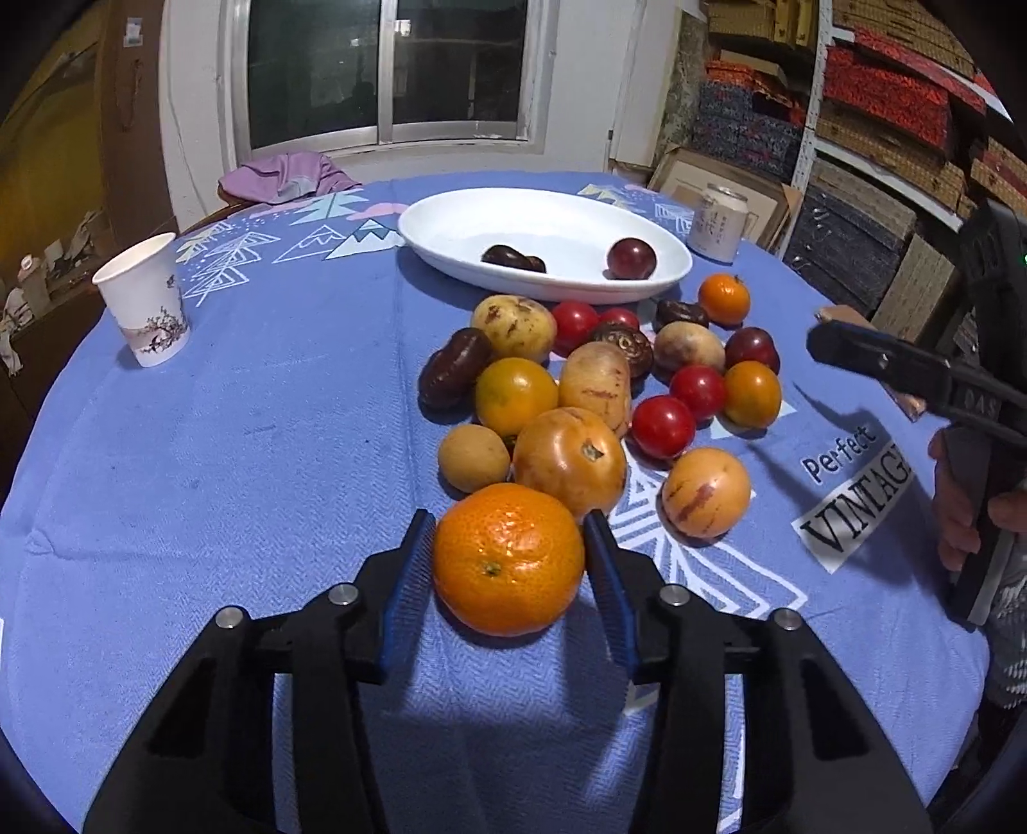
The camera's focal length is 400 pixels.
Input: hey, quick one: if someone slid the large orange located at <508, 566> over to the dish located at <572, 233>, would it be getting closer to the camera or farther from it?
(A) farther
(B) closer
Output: A
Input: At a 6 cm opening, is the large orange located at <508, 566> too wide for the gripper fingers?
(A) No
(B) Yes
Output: A
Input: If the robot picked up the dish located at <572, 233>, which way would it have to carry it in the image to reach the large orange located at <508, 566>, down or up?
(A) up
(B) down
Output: B
